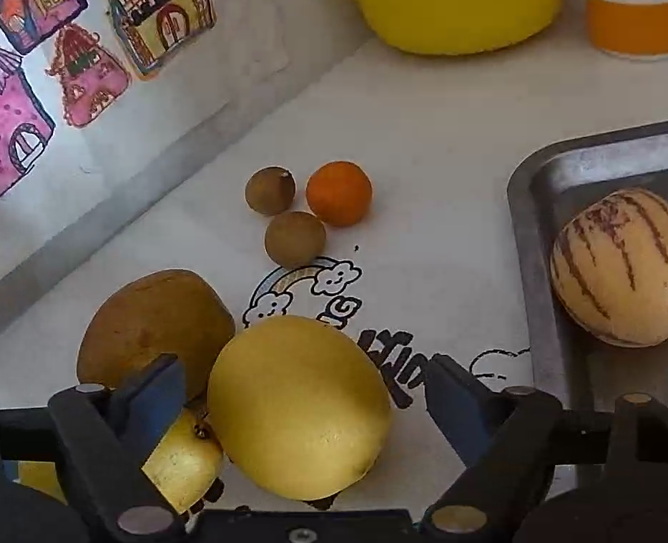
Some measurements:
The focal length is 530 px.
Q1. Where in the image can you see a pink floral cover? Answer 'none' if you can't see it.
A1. none

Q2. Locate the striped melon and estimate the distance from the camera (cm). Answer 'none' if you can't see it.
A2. x=624, y=267, 15 centimetres

